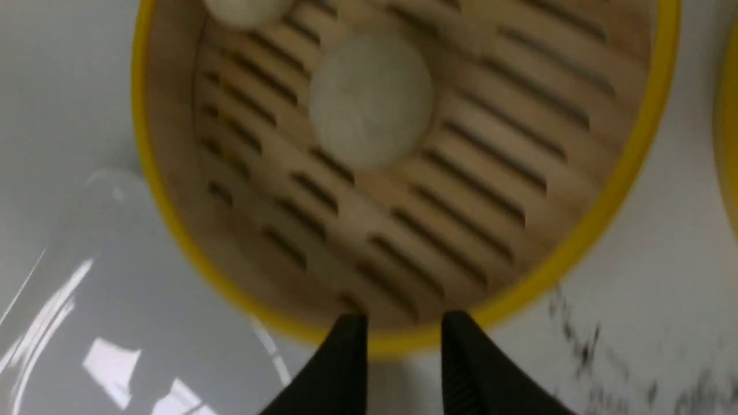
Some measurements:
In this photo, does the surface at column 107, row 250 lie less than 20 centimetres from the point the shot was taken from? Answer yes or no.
No.

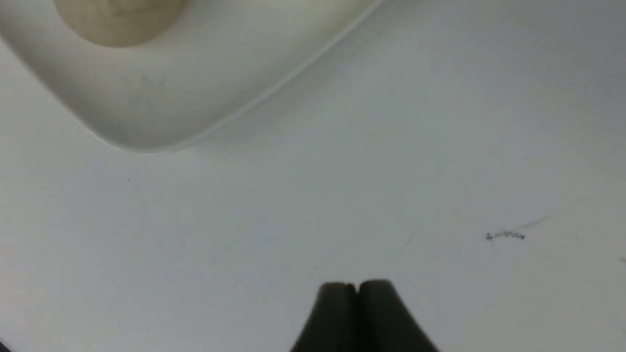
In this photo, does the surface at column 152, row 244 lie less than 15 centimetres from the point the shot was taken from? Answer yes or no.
No.

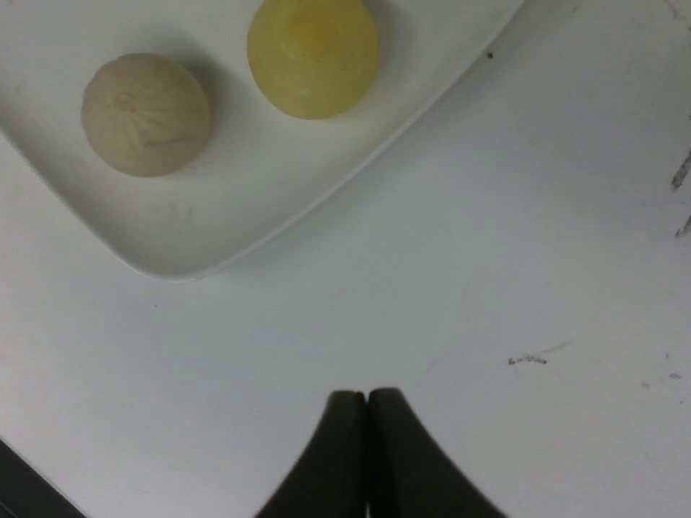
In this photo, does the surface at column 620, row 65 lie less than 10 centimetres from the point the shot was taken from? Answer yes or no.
No.

